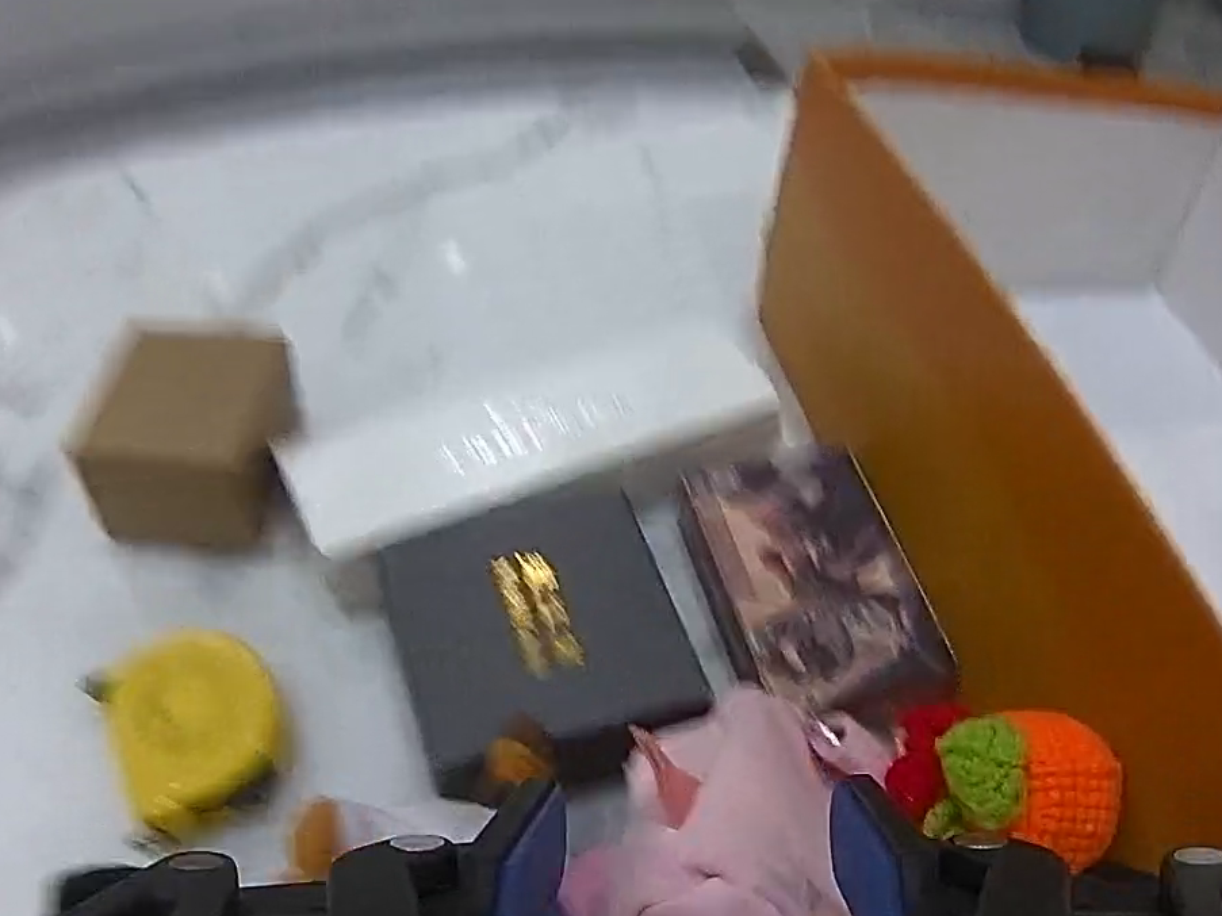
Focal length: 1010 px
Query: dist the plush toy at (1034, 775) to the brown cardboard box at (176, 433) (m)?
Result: About 0.221 metres
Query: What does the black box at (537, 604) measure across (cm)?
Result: About 6.5 centimetres
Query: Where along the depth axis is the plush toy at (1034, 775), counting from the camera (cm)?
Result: About 18.4 centimetres
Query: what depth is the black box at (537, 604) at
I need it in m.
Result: About 0.231 metres
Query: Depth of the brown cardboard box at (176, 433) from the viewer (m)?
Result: About 0.235 metres
